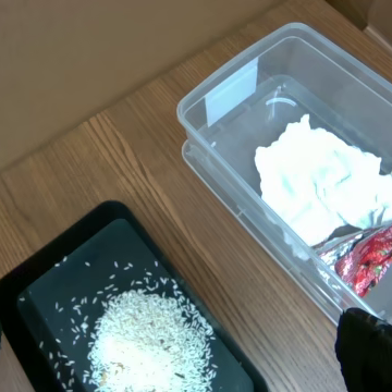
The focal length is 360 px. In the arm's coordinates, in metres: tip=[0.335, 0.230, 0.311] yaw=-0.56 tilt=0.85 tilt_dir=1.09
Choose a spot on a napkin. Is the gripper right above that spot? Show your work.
Napkin: at (332, 185)
Going straight down, the gripper lands at: (192, 336)
Gap right in the image: about 0.167 m
Gap up in the image: about 0.165 m
Image right, in the arm's axes = (cos(yaw), sin(yaw)) = (cos(-0.56), sin(-0.56)) = (0.847, -0.531)
Image up, in the arm's axes = (-sin(yaw), cos(yaw)) = (0.531, 0.847)
Move = gap right * image right + gap up * image up = 0.167 * (0.847, -0.531) + 0.165 * (0.531, 0.847) = (0.229, 0.051) m
Target = tip + move = (0.335, 0.230) + (0.229, 0.051) = (0.564, 0.281) m
Distance to move = sqrt(0.229^2 + 0.051^2) = 0.235 m
Lined up (within 0.02 m)? 0.235 >= 0.02, so no
